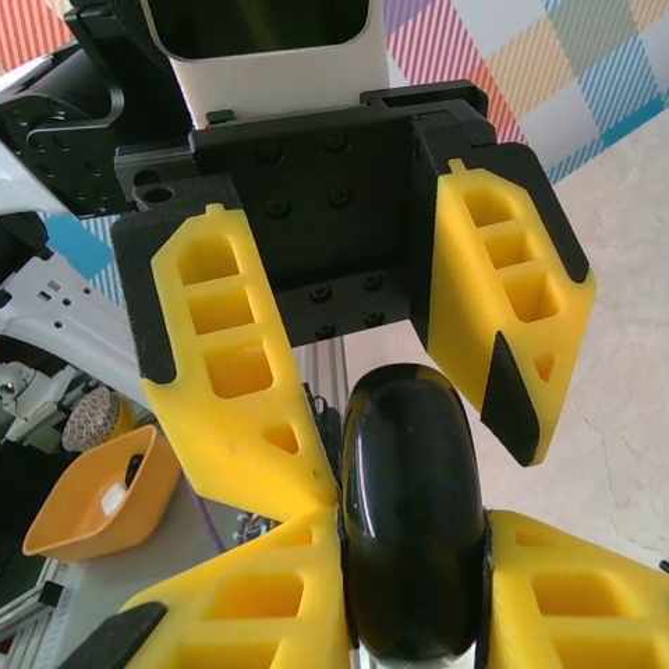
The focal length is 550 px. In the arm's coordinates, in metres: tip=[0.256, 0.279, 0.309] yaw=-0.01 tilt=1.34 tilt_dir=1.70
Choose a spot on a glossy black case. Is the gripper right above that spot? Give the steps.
Glossy black case: pixel (409, 530)
Spot straight below the gripper: (417, 542)
Gap right in the picture ≈ 0.010 m
Gap up in the picture ≈ -0.010 m (measured parallel to the ground, though from here the point appears above the landing spot)
Picture right, in the arm's axes = (cos(yaw), sin(yaw)) = (cos(-0.01), sin(-0.01)) = (1.000, -0.010)
Picture up, in the arm's axes = (-sin(yaw), cos(yaw)) = (0.010, 1.000)
Move = gap right × picture right + gap up × picture up = 0.010 × (1.000, -0.010) + (-0.010) × (0.010, 1.000) = (0.010, -0.010) m
Goal = tip + move = (0.256, 0.279) + (0.010, -0.010) = (0.266, 0.269) m
Length of the move = √(0.010² + (-0.010)²) = 0.014 m
Lined up (within 0.02 m)? 0.014 < 0.02, so yes
